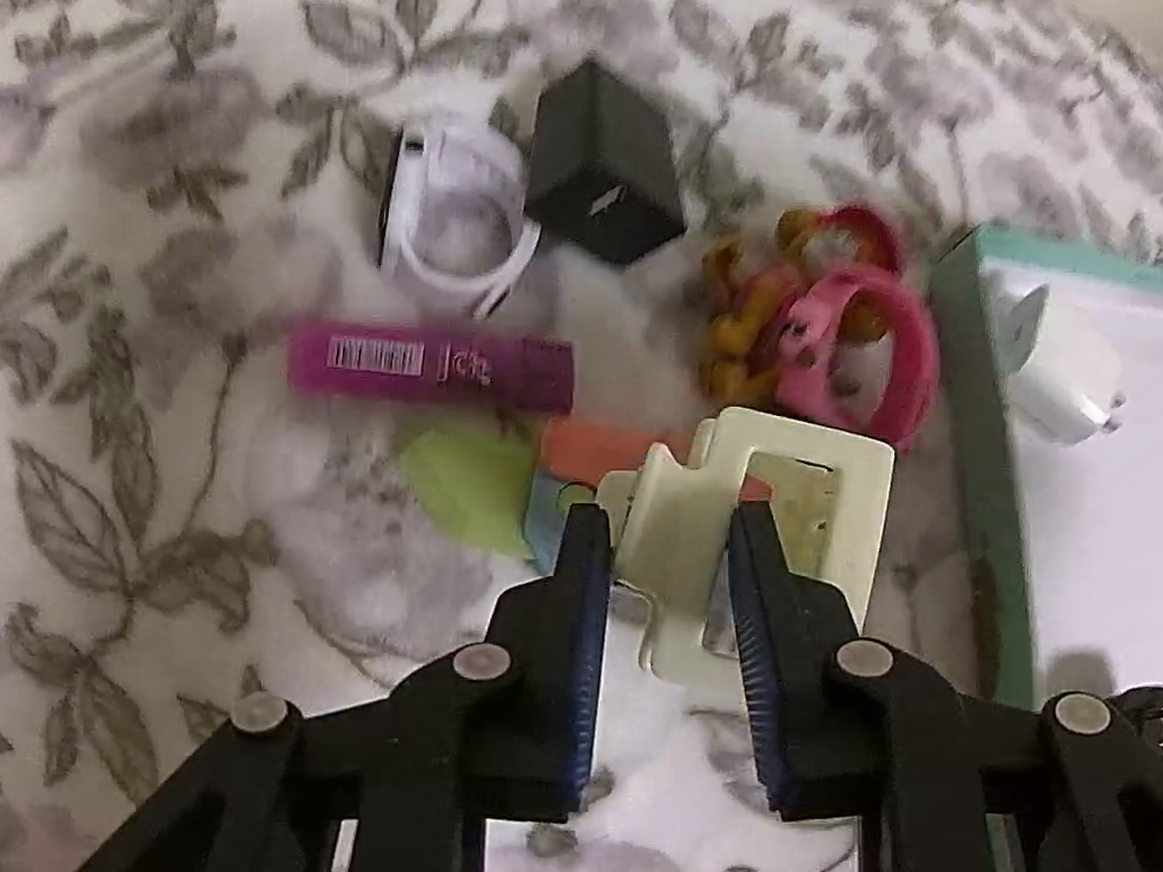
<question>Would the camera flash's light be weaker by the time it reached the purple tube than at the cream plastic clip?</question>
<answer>yes</answer>
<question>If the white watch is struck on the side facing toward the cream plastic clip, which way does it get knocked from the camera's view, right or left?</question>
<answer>left</answer>
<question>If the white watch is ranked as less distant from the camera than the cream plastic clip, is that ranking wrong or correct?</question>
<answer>wrong</answer>
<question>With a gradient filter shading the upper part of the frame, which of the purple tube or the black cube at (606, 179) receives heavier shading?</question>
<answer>the black cube</answer>
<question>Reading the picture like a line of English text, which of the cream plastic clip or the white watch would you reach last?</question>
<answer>the cream plastic clip</answer>
